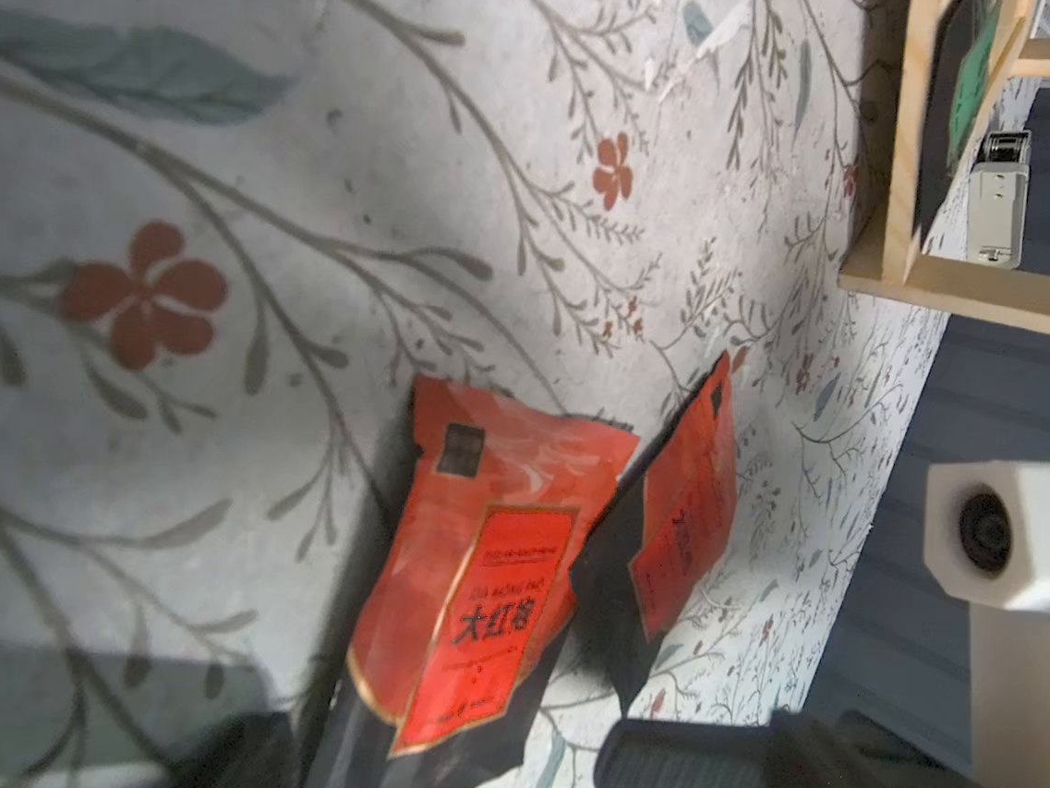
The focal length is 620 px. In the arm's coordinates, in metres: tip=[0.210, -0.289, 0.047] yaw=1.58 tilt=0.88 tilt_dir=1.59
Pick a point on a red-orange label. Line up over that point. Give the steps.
Red-orange label: pixel (495, 614)
Spot straight below the gripper: (408, 651)
Offset right in the picture ≈ 0.022 m
Offset up in the picture ≈ -0.008 m (measured parallel to the ground, though from here the point appears above the landing spot)
Picture right, in the arm's axes = (cos(yaw), sin(yaw)) = (cos(1.58), sin(1.58)) = (-0.009, 1.000)
Picture up, in the arm's axes = (-sin(yaw), cos(yaw)) = (-1.000, -0.009)
Move = offset right × picture right + offset up × picture up = 0.022 × (-0.009, 1.000) + (-0.008) × (-1.000, -0.009) = (0.008, 0.022) m
Goal = tip + move = (0.210, -0.289) + (0.008, 0.022) = (0.218, -0.267) m
Distance to move = √(0.008² + 0.022²) = 0.023 m
Lined up already (within 0.02 m)? 0.023 ≥ 0.02, so no
